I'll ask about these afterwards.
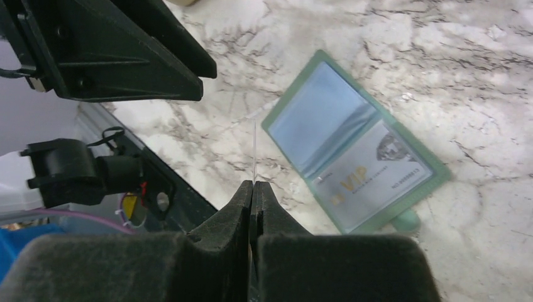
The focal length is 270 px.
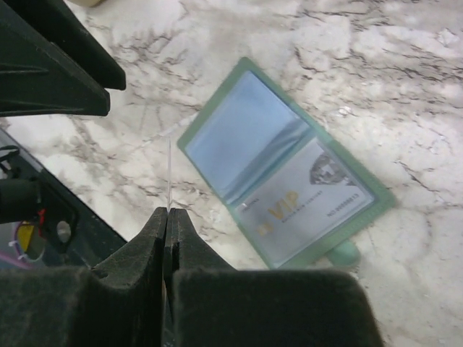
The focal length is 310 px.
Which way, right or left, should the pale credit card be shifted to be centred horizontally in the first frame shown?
left

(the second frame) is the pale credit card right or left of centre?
right

